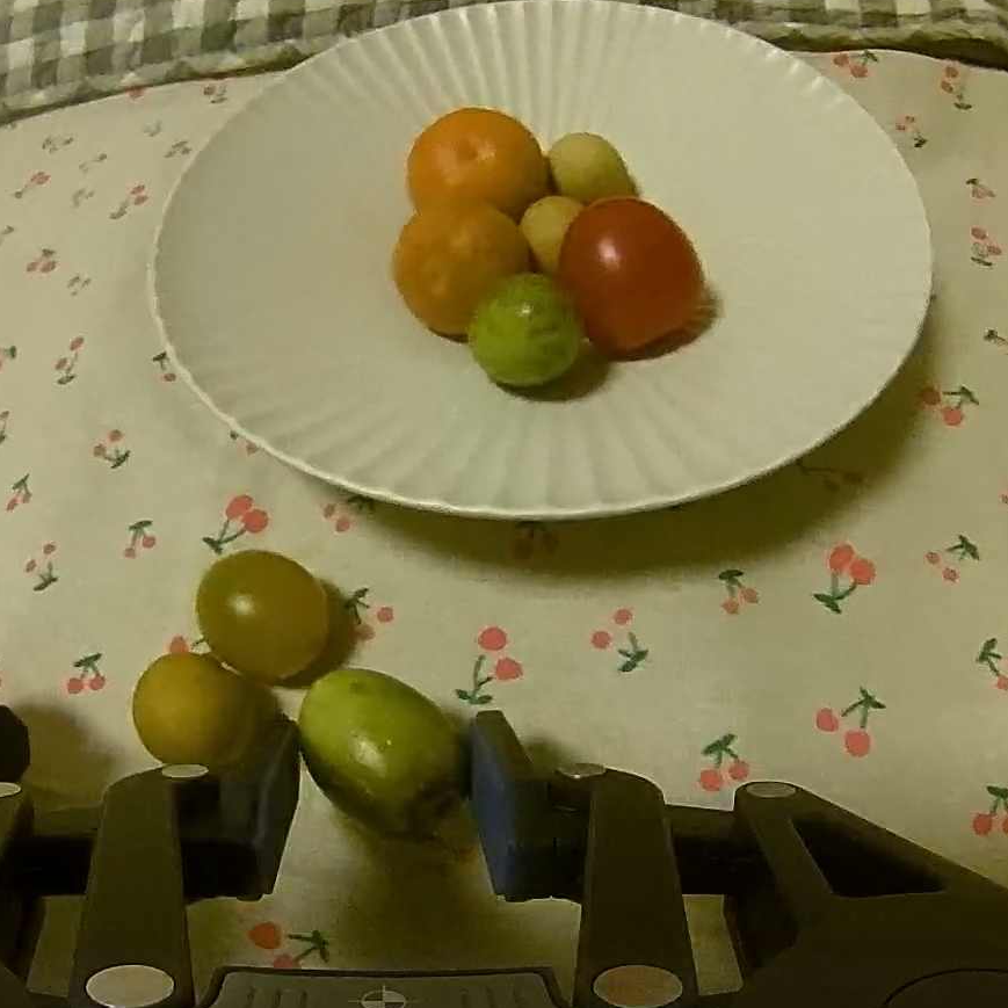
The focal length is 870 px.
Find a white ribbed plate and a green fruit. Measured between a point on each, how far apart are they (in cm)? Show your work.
White ribbed plate: pixel (278, 312), depth ~ 23.2 cm
Green fruit: pixel (382, 747), depth ~ 13.3 cm
Offset in the image plane ~ 9.8 cm
Depth offset = 23.2 - 13.3 = 9.9 cm
Total distance = sqrt(offset in the image plane**2 + depth offset**2) = sqrt(9.8**2 + 9.9**2) = 13.9 cm
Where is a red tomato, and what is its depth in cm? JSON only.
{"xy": [626, 260], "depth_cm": 19.9}
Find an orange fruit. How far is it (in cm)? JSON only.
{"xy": [478, 156], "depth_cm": 23.1}
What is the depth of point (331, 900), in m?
0.17
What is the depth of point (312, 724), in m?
0.14
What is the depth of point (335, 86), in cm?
26.9
